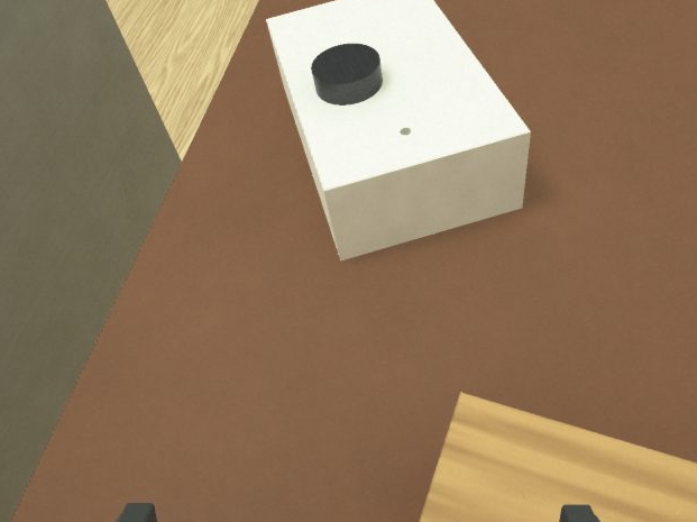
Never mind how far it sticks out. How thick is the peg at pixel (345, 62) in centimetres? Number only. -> 3.4
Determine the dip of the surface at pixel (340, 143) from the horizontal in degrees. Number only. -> 0
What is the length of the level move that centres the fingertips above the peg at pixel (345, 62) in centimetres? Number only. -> 22.1
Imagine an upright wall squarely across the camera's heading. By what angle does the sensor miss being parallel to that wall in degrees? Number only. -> 51
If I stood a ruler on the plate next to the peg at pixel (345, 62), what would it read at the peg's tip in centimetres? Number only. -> 1.2
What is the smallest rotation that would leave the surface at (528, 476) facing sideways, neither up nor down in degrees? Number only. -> 90
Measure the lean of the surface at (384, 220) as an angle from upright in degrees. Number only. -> 0
